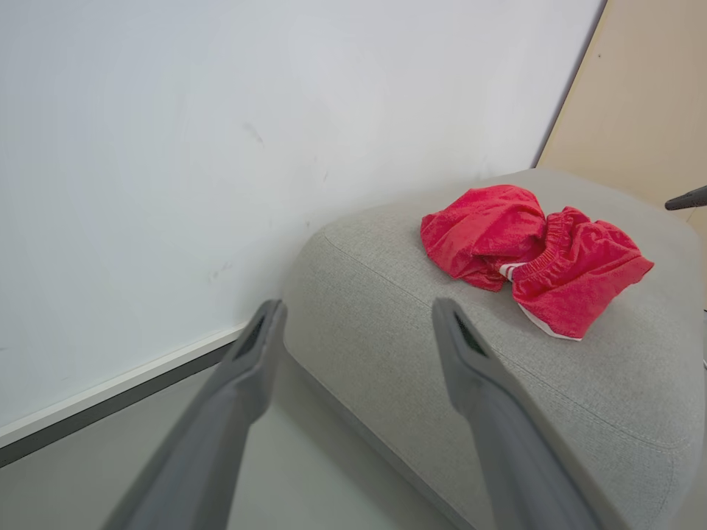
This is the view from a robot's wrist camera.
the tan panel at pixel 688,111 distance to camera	1052mm
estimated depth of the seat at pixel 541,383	369mm
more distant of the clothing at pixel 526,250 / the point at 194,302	the point at 194,302
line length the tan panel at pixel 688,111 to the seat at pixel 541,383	1223mm
